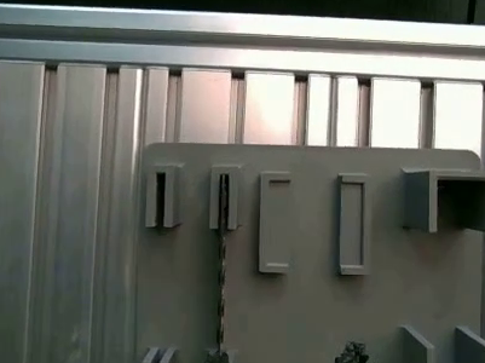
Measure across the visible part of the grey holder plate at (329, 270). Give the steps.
Actual size ~ 20.8 cm
Opposite edges: (139, 295), (480, 300)
Size in the image = sqrt((480 - 139)**2 + (300 - 295)**2) = 341 px
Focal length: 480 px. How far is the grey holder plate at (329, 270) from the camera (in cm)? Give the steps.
Depth = focal length * actual size / size in the image = 480 * 20.8 / 341 = 29.3 cm
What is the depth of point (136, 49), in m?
0.30
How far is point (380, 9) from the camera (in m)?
1.11
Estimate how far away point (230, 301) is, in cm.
29.0
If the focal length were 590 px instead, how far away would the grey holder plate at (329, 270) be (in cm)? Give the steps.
Depth = focal length * actual size / size in the image = 590 * 20.8 / 341 = 36.0 cm
